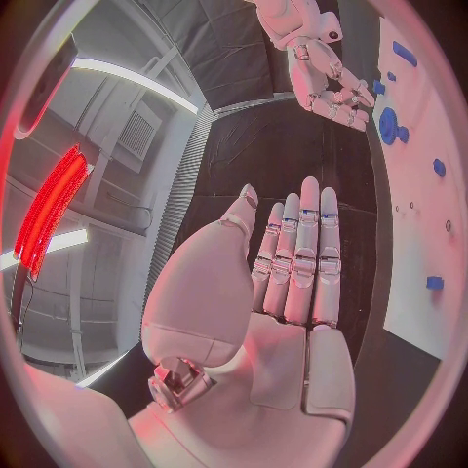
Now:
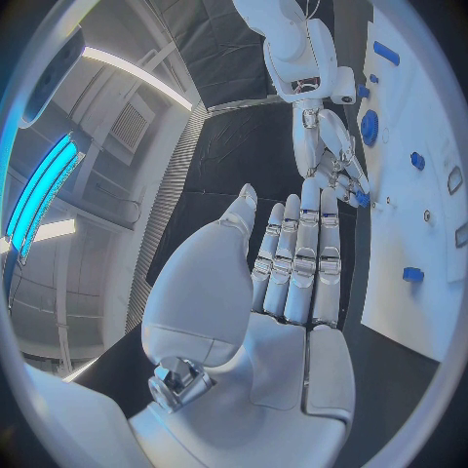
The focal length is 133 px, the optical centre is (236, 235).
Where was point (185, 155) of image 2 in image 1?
[194, 159]
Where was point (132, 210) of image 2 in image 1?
[143, 216]
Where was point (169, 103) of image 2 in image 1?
[174, 109]
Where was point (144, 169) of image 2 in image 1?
[154, 175]
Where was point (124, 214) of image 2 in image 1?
[135, 220]
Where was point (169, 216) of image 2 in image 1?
[180, 221]
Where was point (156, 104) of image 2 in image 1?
[162, 111]
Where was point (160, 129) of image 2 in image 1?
[167, 134]
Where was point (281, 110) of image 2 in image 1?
[289, 107]
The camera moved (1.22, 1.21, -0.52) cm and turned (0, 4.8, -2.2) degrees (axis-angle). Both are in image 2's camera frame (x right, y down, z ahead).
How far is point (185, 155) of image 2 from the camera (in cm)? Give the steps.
Same point in image 1: (194, 159)
Lens distortion: too large to triangulate
Estimated depth ≈ 120.6 cm
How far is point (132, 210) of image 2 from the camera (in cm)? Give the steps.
Same point in image 1: (143, 216)
Lens distortion: too large to triangulate
Estimated depth ≈ 140.0 cm
